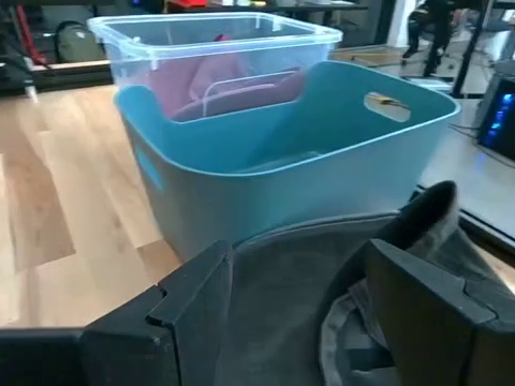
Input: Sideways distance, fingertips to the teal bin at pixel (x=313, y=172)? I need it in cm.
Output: Approximately 1.7 cm right.
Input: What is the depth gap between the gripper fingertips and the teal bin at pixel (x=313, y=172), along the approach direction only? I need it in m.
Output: 0.110 m in the pointing direction.
